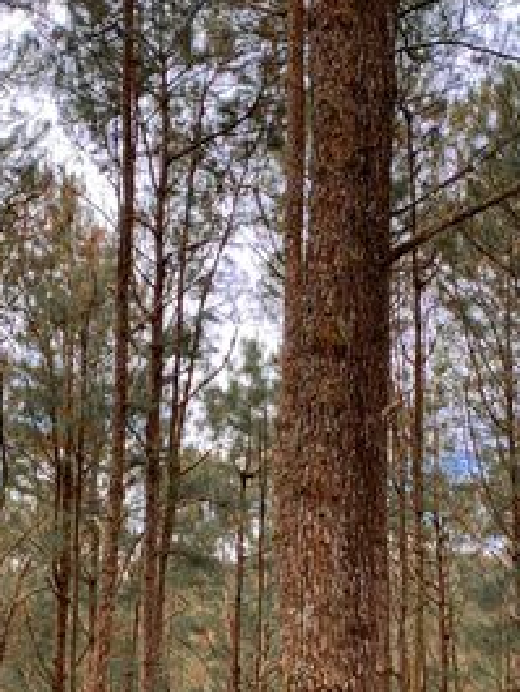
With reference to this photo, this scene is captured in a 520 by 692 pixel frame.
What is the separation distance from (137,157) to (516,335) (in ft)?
12.5

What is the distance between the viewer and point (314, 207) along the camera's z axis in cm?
469

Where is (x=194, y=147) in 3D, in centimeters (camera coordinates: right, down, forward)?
(-48, -144, 898)

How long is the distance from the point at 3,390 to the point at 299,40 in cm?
554

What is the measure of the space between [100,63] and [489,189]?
3151mm

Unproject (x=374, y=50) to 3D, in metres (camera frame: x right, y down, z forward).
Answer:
(0.48, -1.21, 5.07)

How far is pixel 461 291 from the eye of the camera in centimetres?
1115

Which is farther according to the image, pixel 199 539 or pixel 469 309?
pixel 199 539

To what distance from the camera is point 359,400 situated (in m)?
4.78

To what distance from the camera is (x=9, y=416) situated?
38.6 ft

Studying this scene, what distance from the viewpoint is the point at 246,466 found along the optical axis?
42.5 ft

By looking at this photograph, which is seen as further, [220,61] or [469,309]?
[469,309]

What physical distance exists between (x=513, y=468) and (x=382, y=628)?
5473 mm

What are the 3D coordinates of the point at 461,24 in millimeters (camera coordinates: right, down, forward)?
(1278, -2019, 7819)

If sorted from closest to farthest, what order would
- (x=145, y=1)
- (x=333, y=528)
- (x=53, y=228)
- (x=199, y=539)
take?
(x=333, y=528) → (x=145, y=1) → (x=53, y=228) → (x=199, y=539)

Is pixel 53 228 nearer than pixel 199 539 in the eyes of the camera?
Yes

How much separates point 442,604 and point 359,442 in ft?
19.6

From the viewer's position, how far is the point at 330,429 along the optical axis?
14.4 feet

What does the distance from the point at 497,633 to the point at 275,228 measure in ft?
24.1

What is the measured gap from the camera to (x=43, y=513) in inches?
546

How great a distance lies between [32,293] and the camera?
1106cm

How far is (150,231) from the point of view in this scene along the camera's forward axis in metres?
9.50

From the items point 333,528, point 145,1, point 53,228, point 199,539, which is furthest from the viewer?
point 199,539
